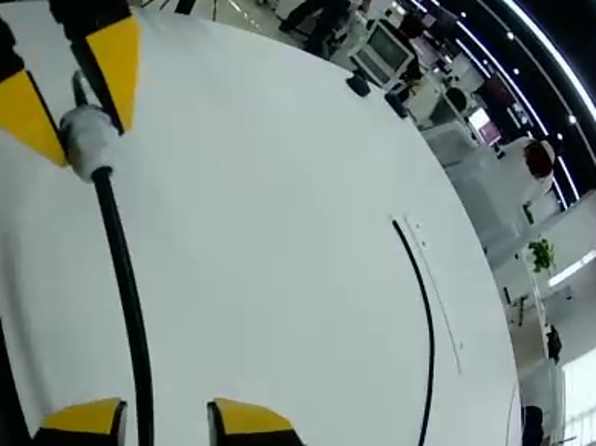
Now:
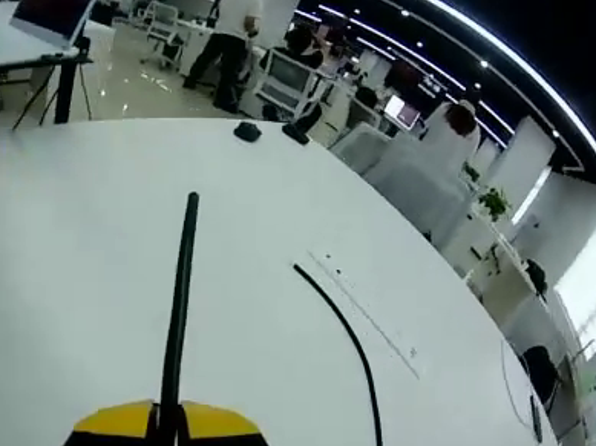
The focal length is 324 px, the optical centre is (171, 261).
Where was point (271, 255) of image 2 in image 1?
[373, 206]
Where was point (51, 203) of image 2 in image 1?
[185, 81]
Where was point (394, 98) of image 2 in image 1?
[481, 112]
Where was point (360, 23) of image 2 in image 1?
[463, 27]
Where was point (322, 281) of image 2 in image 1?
[412, 245]
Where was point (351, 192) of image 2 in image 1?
[435, 179]
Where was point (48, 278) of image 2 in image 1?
[183, 150]
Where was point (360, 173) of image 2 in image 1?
[443, 165]
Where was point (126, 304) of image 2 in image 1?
[259, 200]
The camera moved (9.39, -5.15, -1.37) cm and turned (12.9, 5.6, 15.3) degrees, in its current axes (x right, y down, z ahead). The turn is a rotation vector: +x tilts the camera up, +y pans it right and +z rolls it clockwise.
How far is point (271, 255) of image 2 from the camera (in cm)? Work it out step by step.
Match in image 1: (373, 206)
Lens distortion: too large to triangulate
Estimated depth ≈ 46.3 cm
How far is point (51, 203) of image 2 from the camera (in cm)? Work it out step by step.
Match in image 1: (185, 81)
Lens distortion: too large to triangulate
Estimated depth ≈ 40.8 cm
